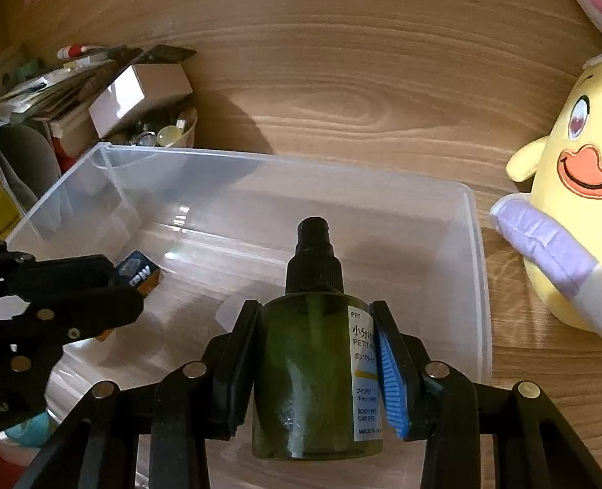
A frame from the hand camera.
<question>At what distance from the camera does the surface at (301,435) appear in centimetres? Digits only.</question>
<answer>7.3</answer>
<question>Am I right that the surface at (478,386) is closer to the camera than the surface at (261,160), or not?</question>
<answer>Yes</answer>
<question>i need the depth for the surface at (321,191)
In centimetres, please. Digits only.</question>
<answer>17.2</answer>
